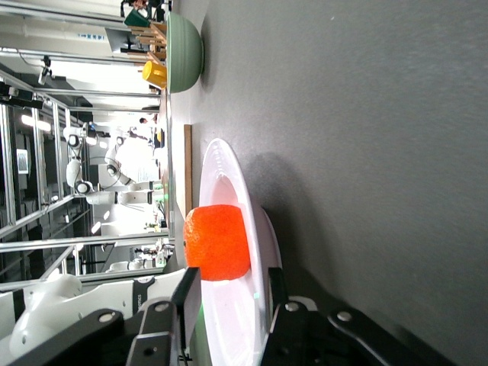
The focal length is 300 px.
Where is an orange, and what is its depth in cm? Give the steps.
Pixel: (216, 242)
Edge pixels: (211, 206), (220, 280)
Span in pixels = √((220 - 211)² + (280 - 206)²) = 75 px
True span ≈ 5.6 cm
Depth = focal length × true span / span in pixels = 300 × 5.6 / 75 = 22.4 cm
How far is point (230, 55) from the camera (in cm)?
32.6
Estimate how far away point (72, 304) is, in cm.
69.8
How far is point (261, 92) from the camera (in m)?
0.236
